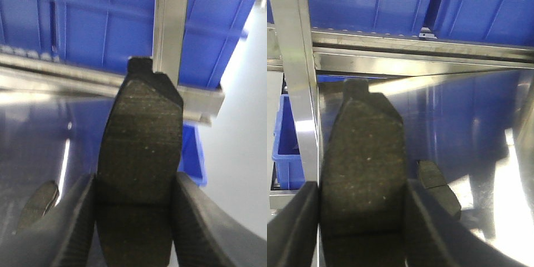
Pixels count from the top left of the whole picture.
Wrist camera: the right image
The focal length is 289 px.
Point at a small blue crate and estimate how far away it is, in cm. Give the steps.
Position in the image: (287, 147)
Opposite edges: (277, 112), (292, 189)
Span in the image = √((292 − 277)² + (189 − 112)²) = 78 px
True span ≈ 26.4 cm
Distance = focal length × true span ÷ span in the image = 289 × 26.4 ÷ 78 = 97.8 cm
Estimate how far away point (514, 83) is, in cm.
63.9
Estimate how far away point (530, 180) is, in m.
0.422
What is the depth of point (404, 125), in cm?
51.8
